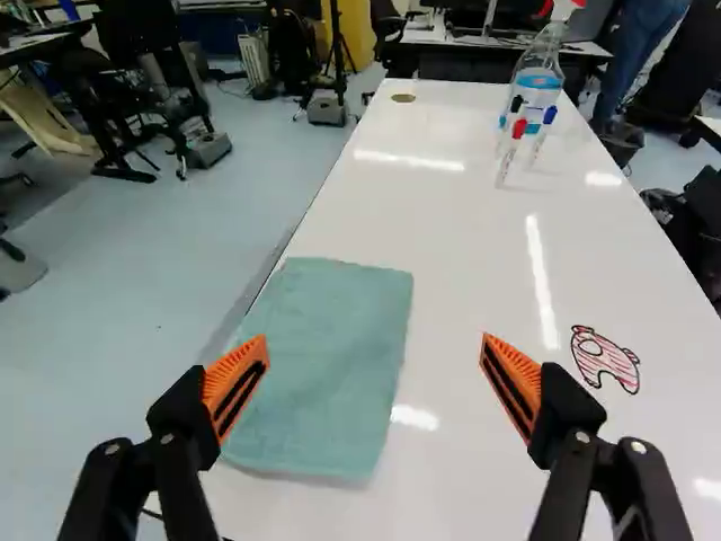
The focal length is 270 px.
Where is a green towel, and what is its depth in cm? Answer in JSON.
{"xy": [332, 355], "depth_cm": 28.9}
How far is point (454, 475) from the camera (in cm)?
22.5
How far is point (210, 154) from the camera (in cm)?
206.9
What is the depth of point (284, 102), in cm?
298.8
